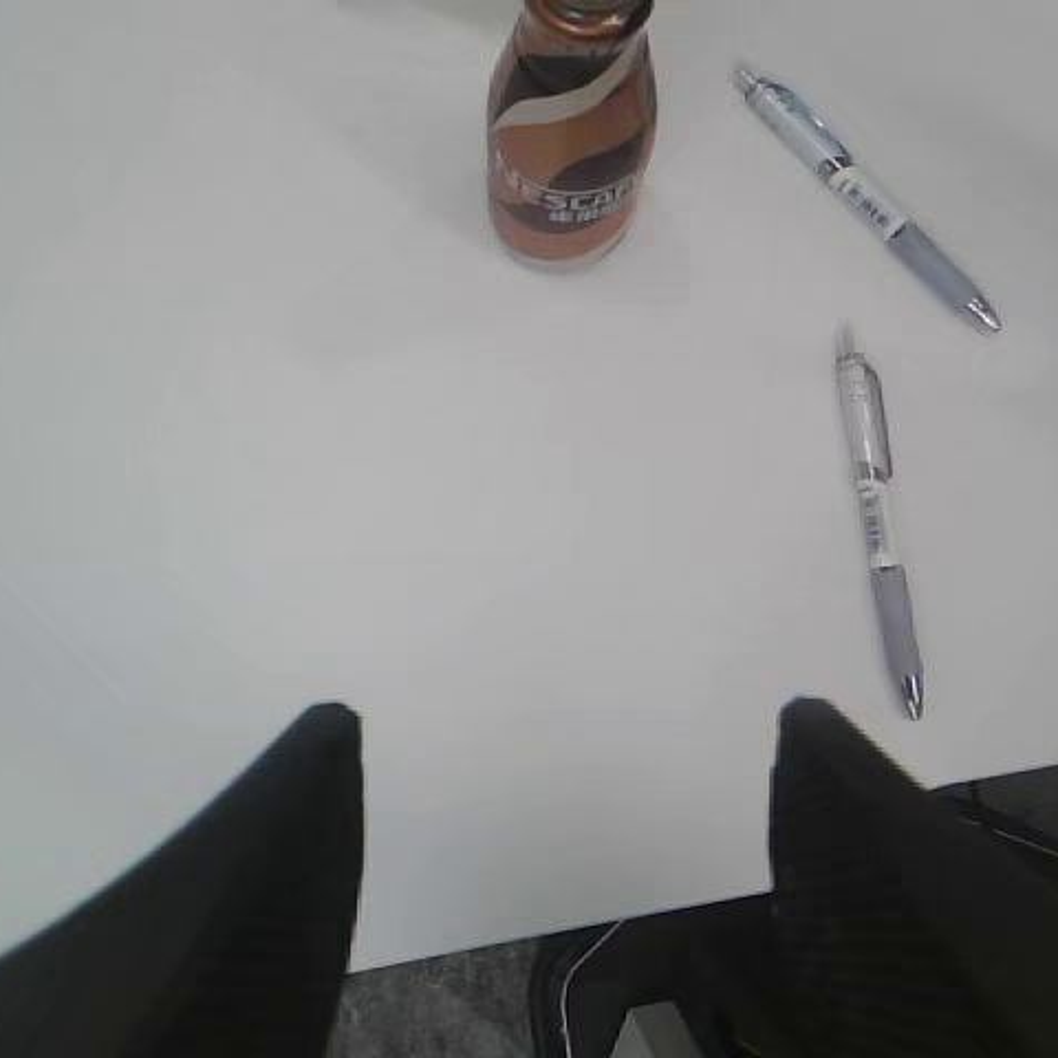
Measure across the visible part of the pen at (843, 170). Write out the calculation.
Actual size ≈ 15.0 cm
Endpoints: (738, 66), (1000, 327)
Apparent size = sqrt((1000 - 738)^2 + (327 - 66)^2) = 370 px
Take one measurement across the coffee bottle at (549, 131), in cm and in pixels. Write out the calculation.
Actual size ≈ 5.3 cm
Endpoints: (490, 131), (653, 131)
Apparent size = 653 - 490 = 163 px
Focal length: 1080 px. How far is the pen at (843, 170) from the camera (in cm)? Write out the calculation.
Depth = focal length * actual size / apparent size = 1080 * 15.0 / 370 = 43.8 cm
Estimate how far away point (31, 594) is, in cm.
38.7
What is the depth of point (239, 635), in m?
0.388
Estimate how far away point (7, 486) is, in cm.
39.6
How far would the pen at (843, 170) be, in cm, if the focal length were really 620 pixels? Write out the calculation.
Depth = focal length * actual size / apparent size = 620 * 15.0 / 370 = 25.1 cm
